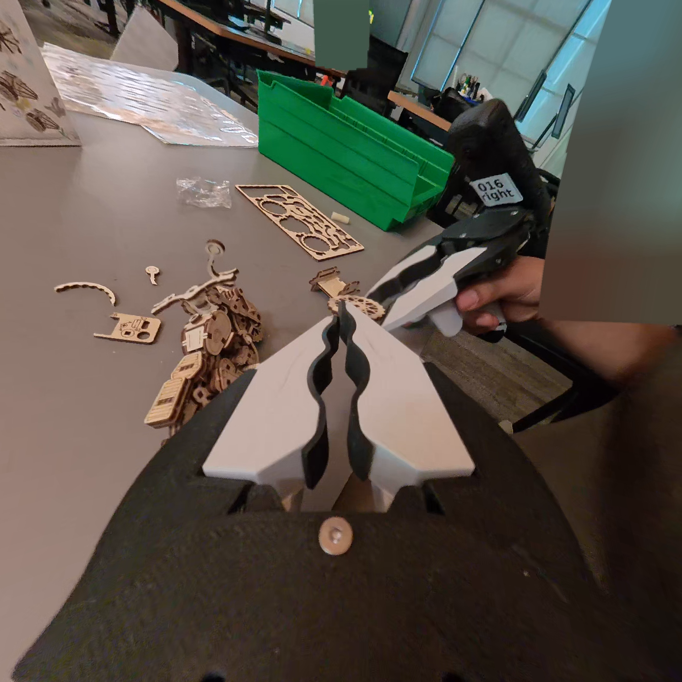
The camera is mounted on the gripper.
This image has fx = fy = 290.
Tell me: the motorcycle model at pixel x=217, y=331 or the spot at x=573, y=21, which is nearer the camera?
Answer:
The motorcycle model at pixel x=217, y=331
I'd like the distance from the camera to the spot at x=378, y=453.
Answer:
6.9 centimeters
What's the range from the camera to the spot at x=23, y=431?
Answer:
13.9 centimeters
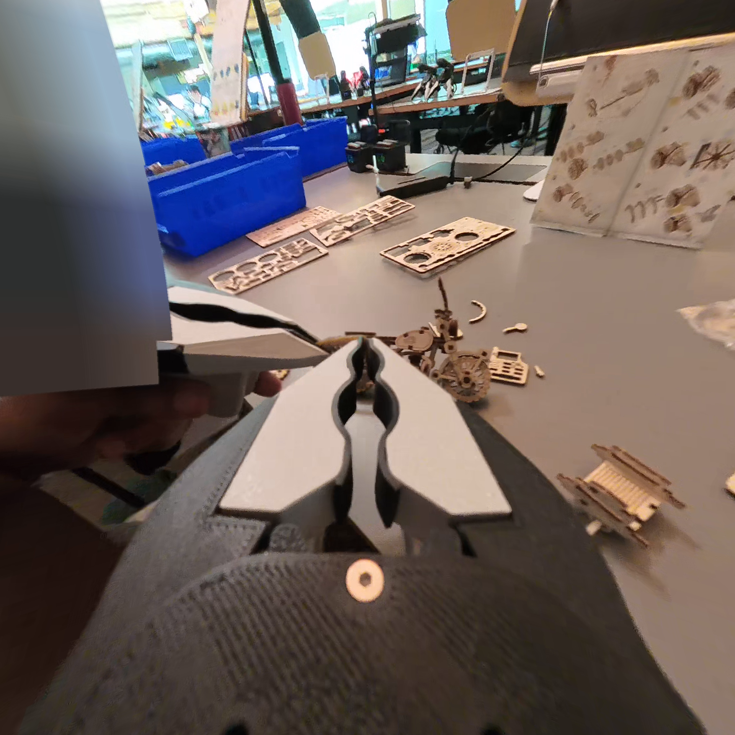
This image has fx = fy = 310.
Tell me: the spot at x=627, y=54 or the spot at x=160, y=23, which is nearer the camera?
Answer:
The spot at x=627, y=54
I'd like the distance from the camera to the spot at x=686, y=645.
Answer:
12.7 centimeters
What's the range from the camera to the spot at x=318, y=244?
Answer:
50.2 centimeters
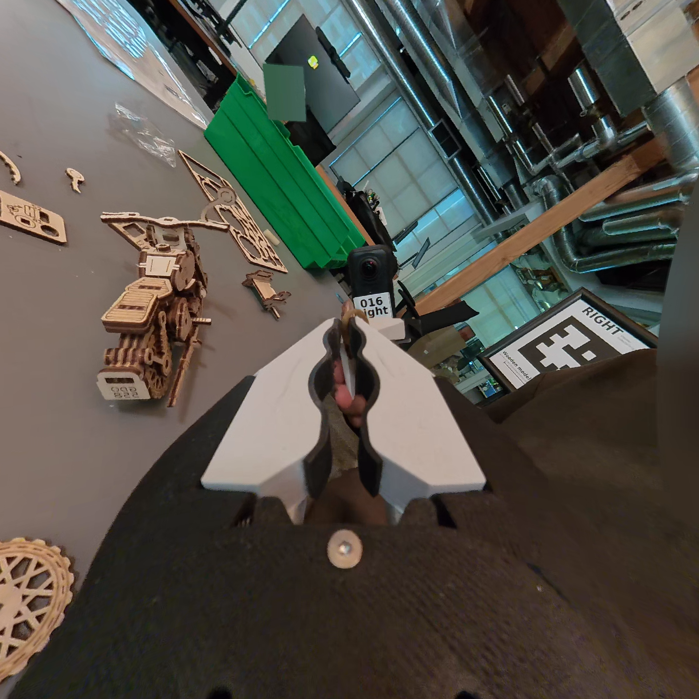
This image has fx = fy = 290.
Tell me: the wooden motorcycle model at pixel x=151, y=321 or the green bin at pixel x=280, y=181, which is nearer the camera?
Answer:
The wooden motorcycle model
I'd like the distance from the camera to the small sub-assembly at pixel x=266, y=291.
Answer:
30.3 centimeters
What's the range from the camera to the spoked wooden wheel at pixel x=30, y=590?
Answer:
8.4 centimeters
